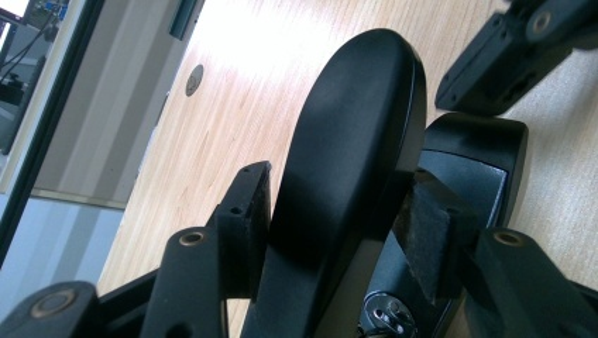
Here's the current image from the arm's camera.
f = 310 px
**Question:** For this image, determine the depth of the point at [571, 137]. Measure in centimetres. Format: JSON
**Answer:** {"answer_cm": 12.7}

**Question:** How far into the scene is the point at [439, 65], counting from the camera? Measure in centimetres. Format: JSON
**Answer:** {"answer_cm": 17.7}

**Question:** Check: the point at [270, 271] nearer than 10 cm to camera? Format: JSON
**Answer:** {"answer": true}

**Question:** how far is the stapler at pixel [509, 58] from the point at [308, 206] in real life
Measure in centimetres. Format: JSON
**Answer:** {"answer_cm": 8.6}

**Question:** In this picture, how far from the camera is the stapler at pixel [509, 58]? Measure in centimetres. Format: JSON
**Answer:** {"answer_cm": 10.1}

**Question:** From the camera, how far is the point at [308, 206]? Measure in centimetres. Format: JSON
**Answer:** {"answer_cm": 7.5}

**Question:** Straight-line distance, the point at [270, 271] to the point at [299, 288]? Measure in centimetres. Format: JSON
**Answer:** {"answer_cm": 1.2}

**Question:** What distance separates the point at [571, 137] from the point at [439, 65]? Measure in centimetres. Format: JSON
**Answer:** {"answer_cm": 7.6}

